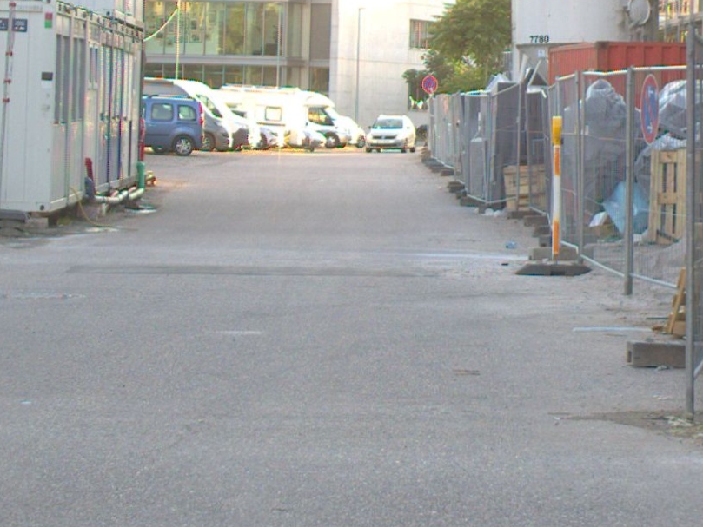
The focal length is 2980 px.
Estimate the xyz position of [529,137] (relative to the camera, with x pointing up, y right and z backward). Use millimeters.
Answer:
(2078, 2962, -49454)

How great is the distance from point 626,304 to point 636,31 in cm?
2567

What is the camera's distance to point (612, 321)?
899 inches

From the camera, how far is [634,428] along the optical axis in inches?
597

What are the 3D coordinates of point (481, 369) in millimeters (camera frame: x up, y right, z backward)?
(-656, 813, -18612)

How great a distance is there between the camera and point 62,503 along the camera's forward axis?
12.1m

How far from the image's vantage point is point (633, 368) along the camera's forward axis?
61.6ft

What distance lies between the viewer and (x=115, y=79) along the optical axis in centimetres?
4443

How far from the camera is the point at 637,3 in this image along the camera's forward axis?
50.4 metres

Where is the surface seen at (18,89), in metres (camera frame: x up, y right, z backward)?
(2.25, -4.35, -38.84)

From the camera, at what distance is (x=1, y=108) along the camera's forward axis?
38.9 meters

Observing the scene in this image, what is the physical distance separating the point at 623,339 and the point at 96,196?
21.5 metres

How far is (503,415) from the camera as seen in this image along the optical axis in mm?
15821

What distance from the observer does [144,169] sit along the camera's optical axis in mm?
50939
